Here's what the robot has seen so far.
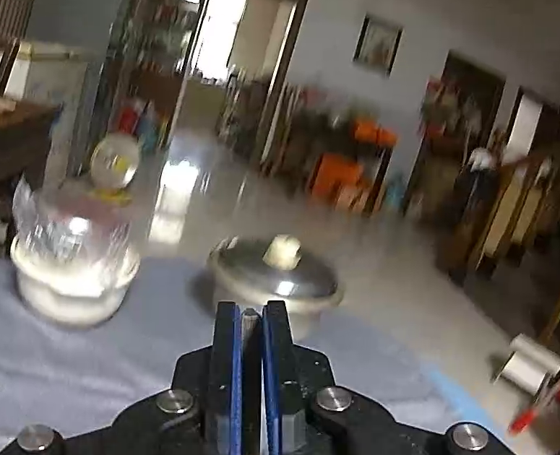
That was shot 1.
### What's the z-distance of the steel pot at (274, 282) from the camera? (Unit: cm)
approx. 64.1 centimeters

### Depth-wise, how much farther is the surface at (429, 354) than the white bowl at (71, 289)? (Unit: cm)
approx. 156.6 centimeters

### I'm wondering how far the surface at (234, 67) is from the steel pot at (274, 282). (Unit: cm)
approx. 459.4 centimeters

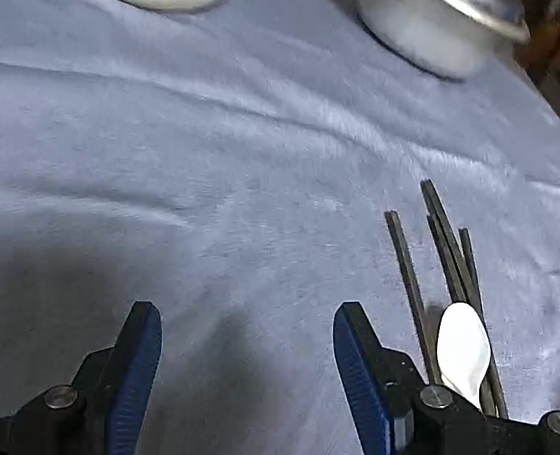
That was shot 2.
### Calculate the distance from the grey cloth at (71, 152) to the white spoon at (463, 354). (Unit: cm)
approx. 24.3 centimeters

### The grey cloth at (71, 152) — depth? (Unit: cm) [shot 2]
approx. 22.2 centimeters

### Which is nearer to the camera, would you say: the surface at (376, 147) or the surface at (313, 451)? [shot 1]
the surface at (313, 451)

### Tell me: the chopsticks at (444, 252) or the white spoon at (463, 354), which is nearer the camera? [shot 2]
the white spoon

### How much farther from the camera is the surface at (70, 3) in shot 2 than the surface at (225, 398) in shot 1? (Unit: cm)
21.7 centimeters

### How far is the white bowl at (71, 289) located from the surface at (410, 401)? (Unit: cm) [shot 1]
approx. 50.8 centimeters

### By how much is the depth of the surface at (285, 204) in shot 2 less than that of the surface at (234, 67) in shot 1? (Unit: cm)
453.9 centimeters

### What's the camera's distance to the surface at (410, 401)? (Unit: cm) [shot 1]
approx. 62.4 centimeters

